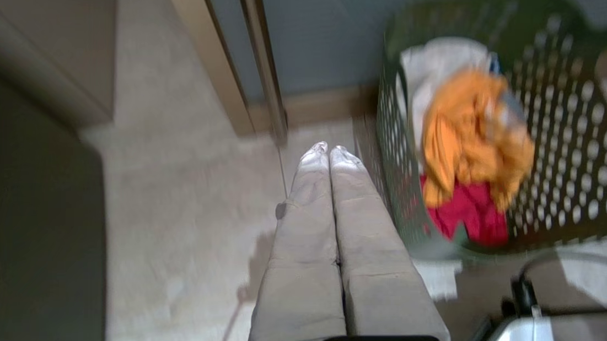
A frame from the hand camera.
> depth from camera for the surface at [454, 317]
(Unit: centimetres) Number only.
65.0
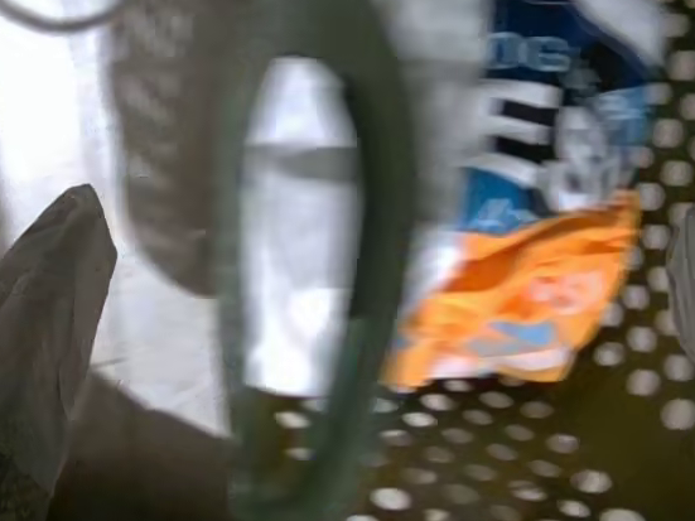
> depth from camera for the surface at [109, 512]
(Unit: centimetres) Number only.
59.3
